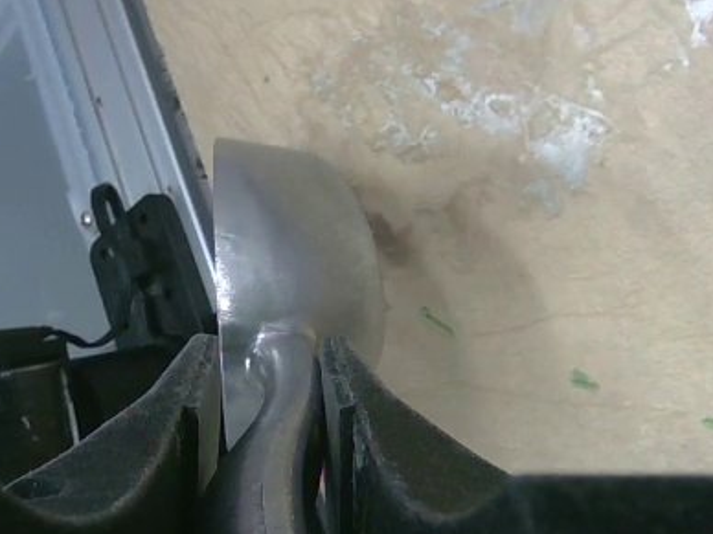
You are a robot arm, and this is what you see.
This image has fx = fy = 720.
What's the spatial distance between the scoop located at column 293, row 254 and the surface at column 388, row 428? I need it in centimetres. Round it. 7 centimetres
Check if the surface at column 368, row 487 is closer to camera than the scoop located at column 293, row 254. yes
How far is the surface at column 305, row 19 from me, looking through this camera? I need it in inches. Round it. 11 inches
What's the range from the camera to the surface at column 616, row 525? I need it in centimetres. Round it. 3 centimetres
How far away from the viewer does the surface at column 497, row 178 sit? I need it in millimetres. 243 millimetres
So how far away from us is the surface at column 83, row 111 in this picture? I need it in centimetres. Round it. 39 centimetres
